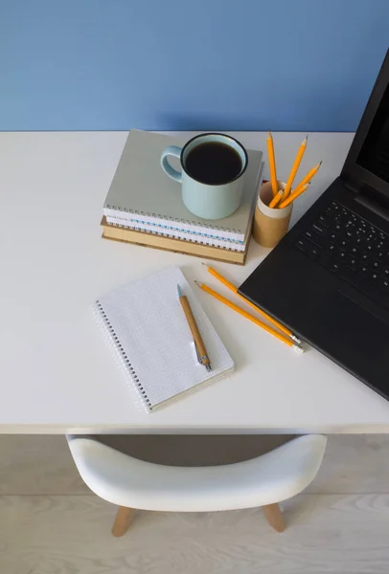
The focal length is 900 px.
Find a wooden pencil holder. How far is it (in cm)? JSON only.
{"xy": [270, 218], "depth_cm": 125.6}
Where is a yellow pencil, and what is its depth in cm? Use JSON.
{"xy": [250, 317], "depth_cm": 125.5}
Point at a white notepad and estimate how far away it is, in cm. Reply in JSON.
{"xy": [160, 338], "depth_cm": 124.0}
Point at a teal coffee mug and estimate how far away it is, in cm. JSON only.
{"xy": [209, 174], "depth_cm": 123.5}
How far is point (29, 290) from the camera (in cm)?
128.8
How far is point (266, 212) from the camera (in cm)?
125.1
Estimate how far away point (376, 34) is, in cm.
127.1
